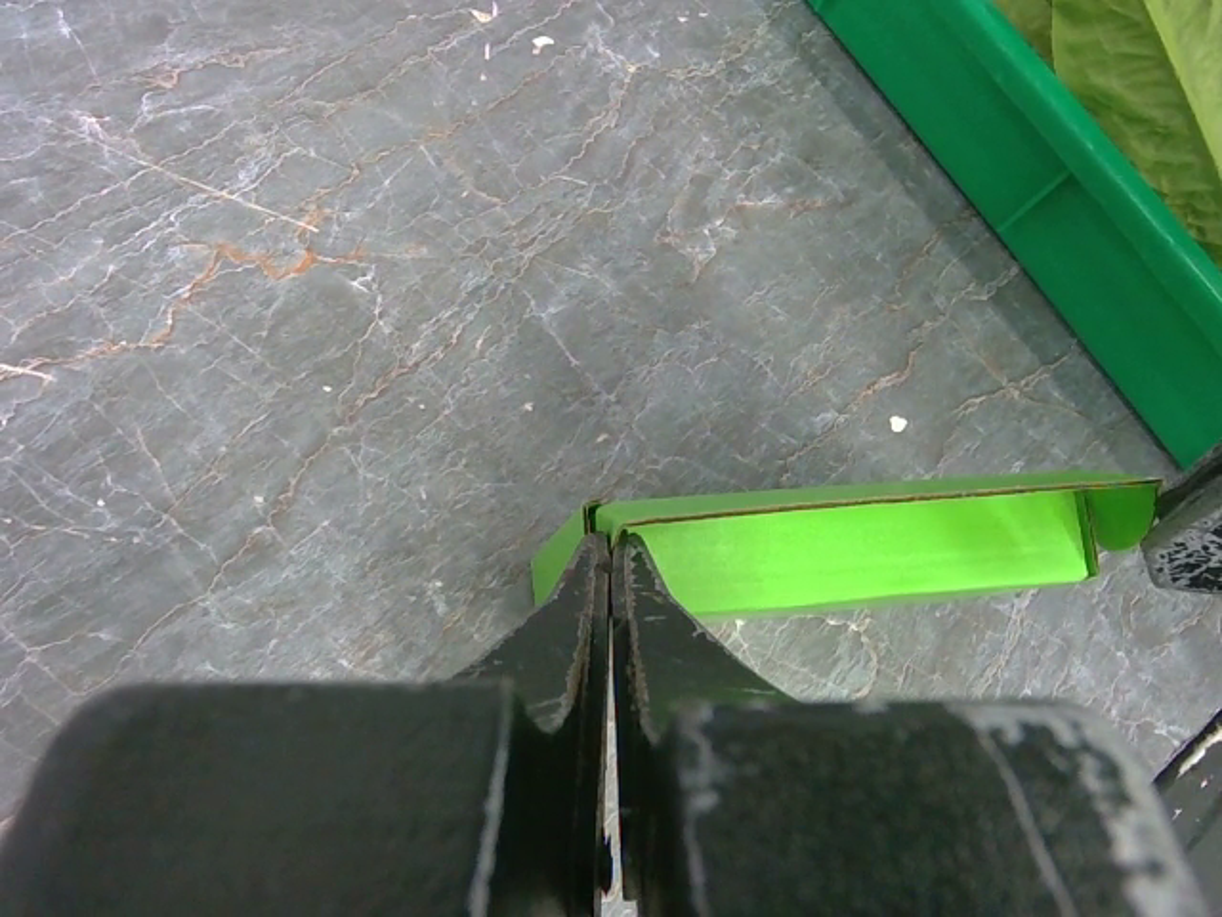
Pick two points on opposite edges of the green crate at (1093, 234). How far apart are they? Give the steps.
Actual size ≈ 5.6 cm
Edge pixels: (999, 233), (1111, 144)
Apparent size = √((1111 - 999)² + (233 - 144)²) = 143 px
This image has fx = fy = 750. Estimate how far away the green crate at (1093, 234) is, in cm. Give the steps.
Depth = focal length × actual size / apparent size = 750 × 5.6 / 143 = 29.4 cm
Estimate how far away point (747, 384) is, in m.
0.267
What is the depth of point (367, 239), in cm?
25.1
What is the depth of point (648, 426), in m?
0.253
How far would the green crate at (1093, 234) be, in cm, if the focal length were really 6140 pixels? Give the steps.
Depth = focal length × actual size / apparent size = 6140 × 5.6 / 143 = 240.4 cm
